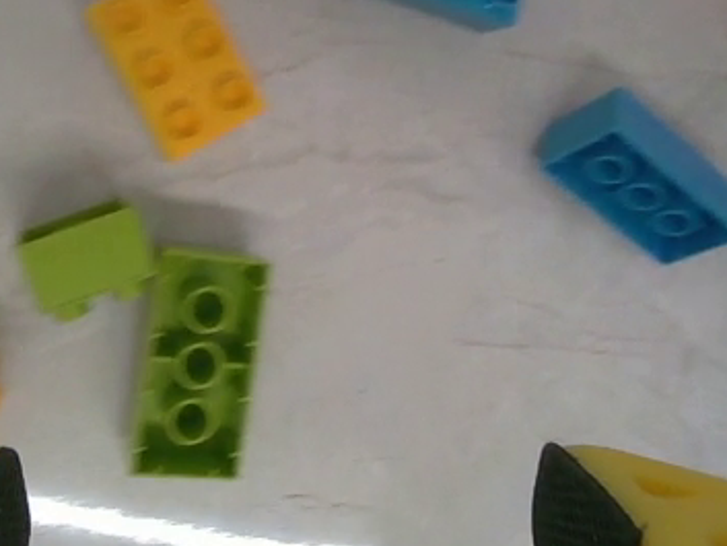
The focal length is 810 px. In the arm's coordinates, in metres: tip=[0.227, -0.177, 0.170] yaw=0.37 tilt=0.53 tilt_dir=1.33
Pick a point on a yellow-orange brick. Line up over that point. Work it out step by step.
Yellow-orange brick: pixel (178, 58)
Going straight down, the gripper lands at: (123, 306)
Error right in the image: about 0.016 m
Error up in the image: about 0.067 m
Image right, in the arm's axes = (cos(yaw), sin(yaw)) = (cos(0.37), sin(0.37)) = (0.932, 0.362)
Image up, in the arm's axes = (-sin(yaw), cos(yaw)) = (-0.362, 0.932)
Move = error right * image right + error up * image up = 0.016 * (0.932, 0.362) + 0.067 * (-0.362, 0.932) = (-0.009, 0.068) m
Goal = tip + move = (0.227, -0.177) + (-0.009, 0.068) = (0.218, -0.109) m
Distance to move = sqrt((-0.009)^2 + 0.068^2) = 0.069 m
Lined up before the move (within 0.02 m)? 0.069 >= 0.02, so no
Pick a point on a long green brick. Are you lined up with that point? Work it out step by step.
Long green brick: pixel (198, 359)
Going straight down, the gripper lands at: (123, 306)
Error right in the image: about 0.022 m
Error up in the image: about -0.017 m
Image right, in the arm's axes = (cos(yaw), sin(yaw)) = (cos(0.37), sin(0.37)) = (0.932, 0.362)
Image up, in the arm's axes = (-sin(yaw), cos(yaw)) = (-0.362, 0.932)
Move = error right * image right + error up * image up = 0.022 * (0.932, 0.362) + (-0.017) * (-0.362, 0.932) = (0.027, -0.008) m
Goal = tip + move = (0.227, -0.177) + (0.027, -0.008) = (0.254, -0.185) m
Distance to move = sqrt(0.027^2 + (-0.008)^2) = 0.028 m
Lined up (within 0.02 m)? 0.028 >= 0.02, so no
